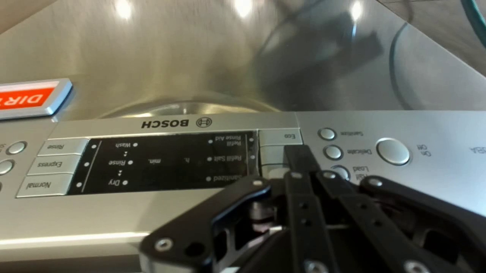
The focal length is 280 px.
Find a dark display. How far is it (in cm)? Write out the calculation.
Pixel: (186, 161)
Edges: (77, 166), (257, 158)
Span in the image = √((257 − 77)² + (166 − 158)²) = 180 px
True span ≈ 11.7 cm
Distance = focal length × true span / span in the image = 280 × 11.7 / 180 = 18.2 cm
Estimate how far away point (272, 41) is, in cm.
37.0
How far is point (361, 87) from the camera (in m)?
0.278
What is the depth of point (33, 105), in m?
0.241
